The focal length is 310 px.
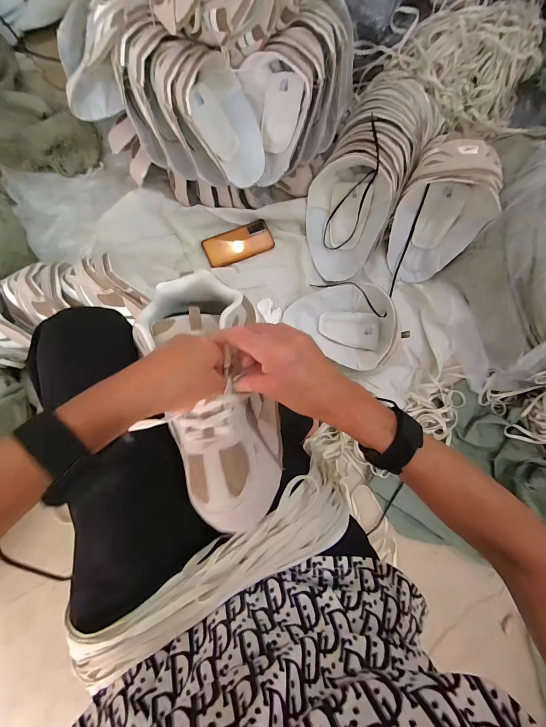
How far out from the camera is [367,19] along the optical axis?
2.395ft

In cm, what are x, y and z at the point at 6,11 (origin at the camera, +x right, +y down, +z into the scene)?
(-62.2, -82.2, 71.2)

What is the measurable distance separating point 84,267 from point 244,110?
0.448 metres

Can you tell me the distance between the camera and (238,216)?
0.718m

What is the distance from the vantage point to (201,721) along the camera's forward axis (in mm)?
195

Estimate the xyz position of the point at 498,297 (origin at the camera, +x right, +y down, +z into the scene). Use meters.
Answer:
(0.485, -0.141, 0.655)

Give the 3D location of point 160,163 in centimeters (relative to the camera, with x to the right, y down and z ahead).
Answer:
(-23.2, -41.1, 62.6)

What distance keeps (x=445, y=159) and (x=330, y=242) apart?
0.868ft

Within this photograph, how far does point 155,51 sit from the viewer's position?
52.1 centimetres

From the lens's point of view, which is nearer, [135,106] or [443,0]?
[135,106]

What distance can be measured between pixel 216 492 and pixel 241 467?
0.108ft

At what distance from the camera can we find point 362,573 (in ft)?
1.048

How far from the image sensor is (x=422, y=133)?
652 millimetres

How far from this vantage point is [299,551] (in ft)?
1.022

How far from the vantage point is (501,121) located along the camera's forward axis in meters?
0.743

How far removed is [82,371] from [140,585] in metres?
0.221

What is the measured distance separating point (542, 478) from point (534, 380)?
0.215 metres

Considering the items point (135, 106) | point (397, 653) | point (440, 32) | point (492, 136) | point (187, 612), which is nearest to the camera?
point (397, 653)

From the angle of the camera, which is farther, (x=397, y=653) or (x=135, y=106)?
(x=135, y=106)

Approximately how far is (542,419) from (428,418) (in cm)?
26.0

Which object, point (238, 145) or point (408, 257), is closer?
point (238, 145)

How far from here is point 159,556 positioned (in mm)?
317

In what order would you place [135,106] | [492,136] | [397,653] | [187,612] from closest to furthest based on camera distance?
[397,653], [187,612], [135,106], [492,136]
